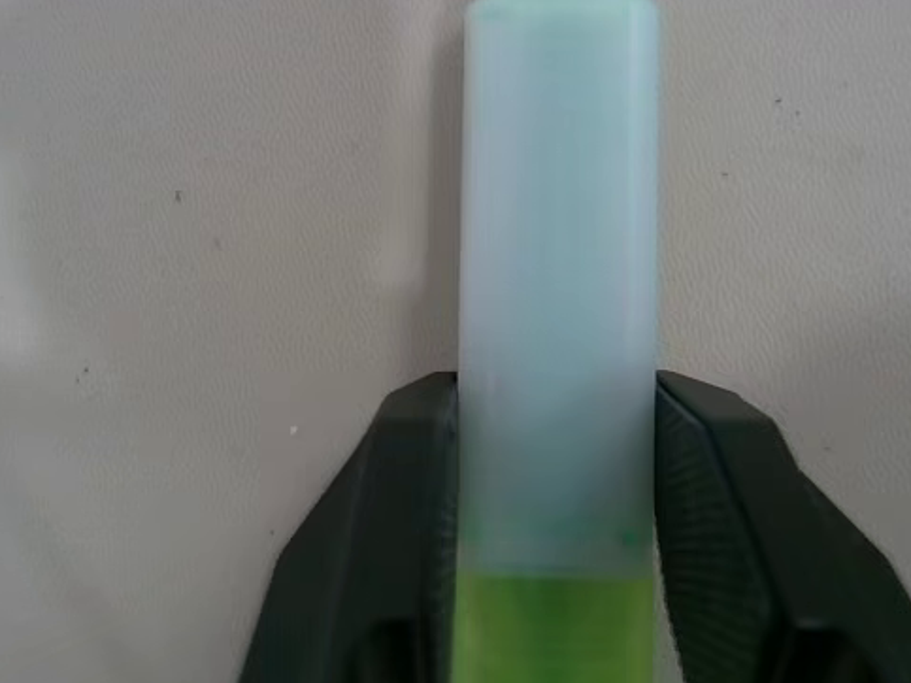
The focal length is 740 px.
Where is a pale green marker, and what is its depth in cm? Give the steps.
Pixel: (559, 265)
Edge pixels: (460, 374), (654, 376)
Size in the image = sqrt((654 - 460)**2 + (376 - 374)**2) = 194 px
True size ~ 2.5 cm
Depth = focal length * true size / size in the image = 740 * 2.5 / 194 = 9.5 cm
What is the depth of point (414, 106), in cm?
9.9
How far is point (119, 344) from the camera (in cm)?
10.9
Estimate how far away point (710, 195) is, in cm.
9.6
